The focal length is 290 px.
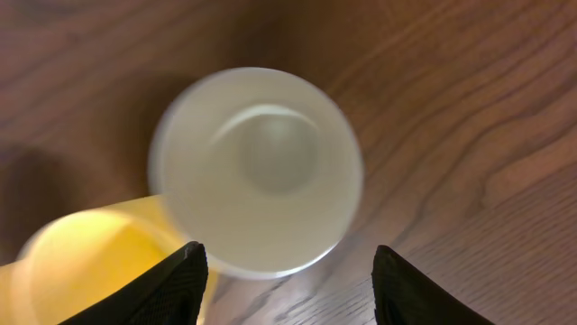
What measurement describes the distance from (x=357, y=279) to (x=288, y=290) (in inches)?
1.88

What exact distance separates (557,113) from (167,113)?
0.24m

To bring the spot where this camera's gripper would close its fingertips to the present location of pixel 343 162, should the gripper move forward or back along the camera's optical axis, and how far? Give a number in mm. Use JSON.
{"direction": "forward", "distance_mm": 91}

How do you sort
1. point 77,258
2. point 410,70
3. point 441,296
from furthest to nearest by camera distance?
point 410,70 > point 77,258 > point 441,296

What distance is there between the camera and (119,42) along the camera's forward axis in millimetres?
191

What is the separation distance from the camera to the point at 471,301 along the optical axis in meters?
0.19

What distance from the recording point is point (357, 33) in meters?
0.18

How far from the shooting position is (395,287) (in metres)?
0.08

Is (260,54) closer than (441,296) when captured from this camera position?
No

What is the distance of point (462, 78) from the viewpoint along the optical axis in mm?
178

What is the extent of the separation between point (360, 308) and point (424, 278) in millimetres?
149

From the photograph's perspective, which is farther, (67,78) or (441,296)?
(67,78)

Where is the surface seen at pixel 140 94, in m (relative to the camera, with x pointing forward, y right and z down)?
(0.193, -0.097, -0.044)

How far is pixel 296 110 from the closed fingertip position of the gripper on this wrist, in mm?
110

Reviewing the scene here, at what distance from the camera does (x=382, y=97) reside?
183 millimetres

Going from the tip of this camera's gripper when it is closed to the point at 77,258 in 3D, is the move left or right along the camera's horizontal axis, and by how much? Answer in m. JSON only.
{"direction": "left", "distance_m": 0.092}

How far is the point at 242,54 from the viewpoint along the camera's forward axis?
0.609 ft

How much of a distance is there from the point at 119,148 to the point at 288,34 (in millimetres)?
136

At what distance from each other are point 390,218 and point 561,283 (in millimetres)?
116

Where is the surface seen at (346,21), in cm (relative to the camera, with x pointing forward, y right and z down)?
(17.9, 3.7, -8.6)

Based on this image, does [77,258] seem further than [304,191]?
No

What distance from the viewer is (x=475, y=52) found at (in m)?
0.18

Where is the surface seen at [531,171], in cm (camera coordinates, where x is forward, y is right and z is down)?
(18.1, 15.3, 0.6)

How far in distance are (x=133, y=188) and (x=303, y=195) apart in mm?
117

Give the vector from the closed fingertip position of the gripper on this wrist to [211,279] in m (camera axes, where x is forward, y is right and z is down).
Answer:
(0.109, -0.052, 0.048)

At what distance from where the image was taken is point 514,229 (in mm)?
185

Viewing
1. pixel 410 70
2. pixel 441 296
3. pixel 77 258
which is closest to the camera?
pixel 441 296
